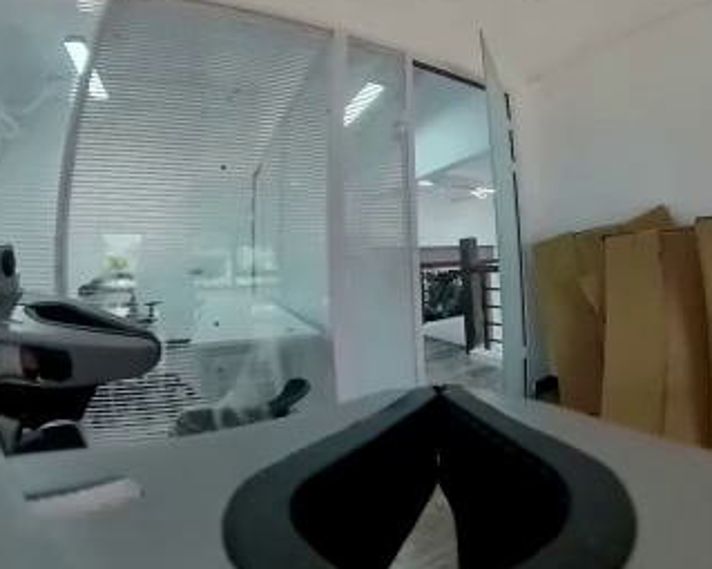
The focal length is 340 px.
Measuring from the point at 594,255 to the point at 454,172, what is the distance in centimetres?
97.5

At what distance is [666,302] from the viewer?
3.827 ft

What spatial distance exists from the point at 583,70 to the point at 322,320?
7.429ft

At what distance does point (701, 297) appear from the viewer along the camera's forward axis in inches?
41.00

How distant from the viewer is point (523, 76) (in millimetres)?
2027

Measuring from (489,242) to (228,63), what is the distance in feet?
5.69

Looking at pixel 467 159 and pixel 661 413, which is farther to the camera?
pixel 467 159

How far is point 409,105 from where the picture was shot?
5.507 feet

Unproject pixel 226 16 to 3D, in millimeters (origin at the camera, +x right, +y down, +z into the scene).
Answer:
(-676, -1184, 1283)

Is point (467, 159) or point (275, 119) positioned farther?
point (467, 159)

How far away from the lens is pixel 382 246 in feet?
5.53

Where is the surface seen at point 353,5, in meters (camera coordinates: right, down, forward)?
(-0.096, -1.501, 1.492)

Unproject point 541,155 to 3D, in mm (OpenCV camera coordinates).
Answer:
(1290, -906, 2013)

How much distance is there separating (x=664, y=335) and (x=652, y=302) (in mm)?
172

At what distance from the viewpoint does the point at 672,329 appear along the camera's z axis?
1.13 metres

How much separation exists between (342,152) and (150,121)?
0.85 metres

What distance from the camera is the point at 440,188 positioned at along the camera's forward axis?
71.93 inches

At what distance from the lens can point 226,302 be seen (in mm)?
1409

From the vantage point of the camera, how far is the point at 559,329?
5.874ft

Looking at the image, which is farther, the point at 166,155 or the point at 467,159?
the point at 467,159

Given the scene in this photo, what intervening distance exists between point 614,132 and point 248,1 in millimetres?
2168
